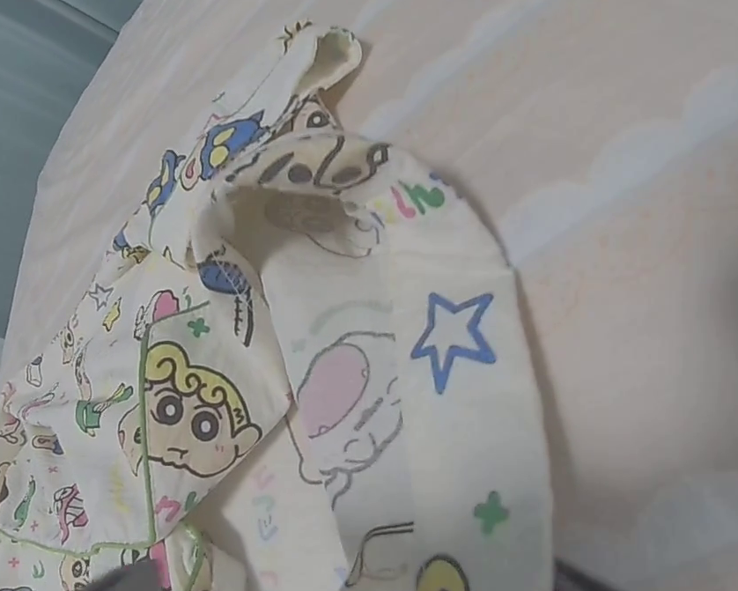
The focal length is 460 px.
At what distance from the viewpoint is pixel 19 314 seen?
1.997ft

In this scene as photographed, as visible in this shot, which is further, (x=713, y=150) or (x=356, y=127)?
(x=356, y=127)

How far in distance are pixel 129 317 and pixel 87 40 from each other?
51.38 inches

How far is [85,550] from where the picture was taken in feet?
0.667

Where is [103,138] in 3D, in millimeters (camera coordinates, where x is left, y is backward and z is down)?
(344, -525, -212)

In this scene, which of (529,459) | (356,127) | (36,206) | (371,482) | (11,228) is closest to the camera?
(529,459)

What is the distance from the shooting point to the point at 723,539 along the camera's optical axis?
2.56 inches

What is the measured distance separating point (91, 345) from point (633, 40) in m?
0.343

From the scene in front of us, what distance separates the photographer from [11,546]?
27.2cm

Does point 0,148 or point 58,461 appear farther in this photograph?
point 0,148

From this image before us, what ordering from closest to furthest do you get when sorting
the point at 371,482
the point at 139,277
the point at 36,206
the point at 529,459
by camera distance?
the point at 529,459, the point at 371,482, the point at 139,277, the point at 36,206

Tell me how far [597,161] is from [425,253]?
50mm

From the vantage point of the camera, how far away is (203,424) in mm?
138

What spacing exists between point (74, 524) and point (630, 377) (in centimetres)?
29.2

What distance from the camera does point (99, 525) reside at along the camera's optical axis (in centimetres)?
20.1

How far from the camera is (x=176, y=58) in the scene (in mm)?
404

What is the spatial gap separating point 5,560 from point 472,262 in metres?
0.420

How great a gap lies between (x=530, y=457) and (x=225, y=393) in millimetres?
98

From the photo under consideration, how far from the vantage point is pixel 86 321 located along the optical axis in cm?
32.3

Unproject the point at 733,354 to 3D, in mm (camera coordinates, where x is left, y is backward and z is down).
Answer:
(-71, -75, 10)

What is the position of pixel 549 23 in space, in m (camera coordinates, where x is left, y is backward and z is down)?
(-0.058, -0.129, -0.086)

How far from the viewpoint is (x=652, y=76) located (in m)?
0.103

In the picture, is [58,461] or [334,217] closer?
[334,217]
